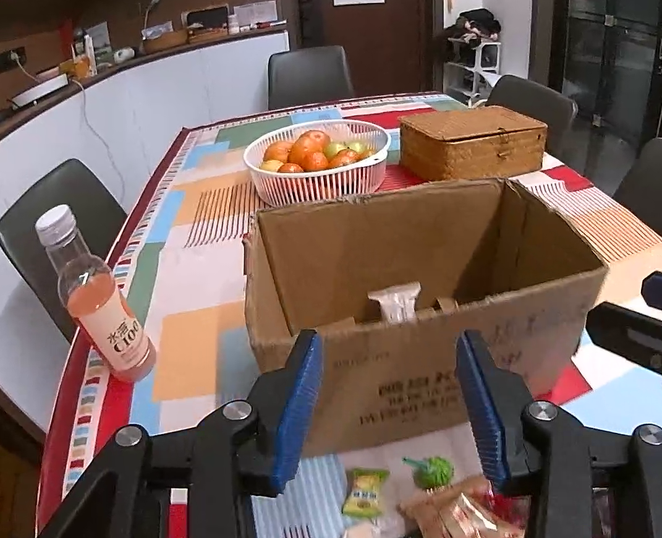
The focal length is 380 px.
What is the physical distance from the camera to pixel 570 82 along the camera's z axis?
146.8cm

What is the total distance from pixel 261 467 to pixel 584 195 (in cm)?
67.0

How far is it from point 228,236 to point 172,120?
1.581 meters

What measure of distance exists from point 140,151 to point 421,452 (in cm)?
200.9

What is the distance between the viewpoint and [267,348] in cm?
19.2

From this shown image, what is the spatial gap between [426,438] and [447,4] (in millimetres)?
2421

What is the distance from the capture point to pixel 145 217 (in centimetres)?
63.3

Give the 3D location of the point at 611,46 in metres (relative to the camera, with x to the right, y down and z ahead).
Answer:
(1.183, -0.965, 1.096)

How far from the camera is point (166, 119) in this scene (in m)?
1.771

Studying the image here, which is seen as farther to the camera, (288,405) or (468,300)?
(468,300)

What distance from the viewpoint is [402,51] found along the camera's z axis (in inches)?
85.35

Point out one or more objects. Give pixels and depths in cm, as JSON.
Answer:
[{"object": "open cardboard box", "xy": [425, 280], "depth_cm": 36.4}, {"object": "yellow-green packet", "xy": [366, 493], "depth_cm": 24.5}, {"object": "pink drink bottle", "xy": [104, 310], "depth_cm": 31.3}, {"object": "lidded wicker box", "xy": [470, 145], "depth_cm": 54.6}, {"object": "orange packet", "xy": [462, 521], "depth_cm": 19.4}, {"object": "white packet", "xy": [394, 305], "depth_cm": 34.7}]

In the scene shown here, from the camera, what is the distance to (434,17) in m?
1.896

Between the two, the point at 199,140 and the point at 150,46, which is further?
the point at 150,46

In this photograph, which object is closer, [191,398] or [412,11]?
[191,398]

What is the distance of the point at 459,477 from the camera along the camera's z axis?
0.825ft

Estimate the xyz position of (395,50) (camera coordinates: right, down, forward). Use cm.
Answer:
(38.3, -142.1, 215.7)

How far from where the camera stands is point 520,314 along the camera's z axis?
20.2 cm
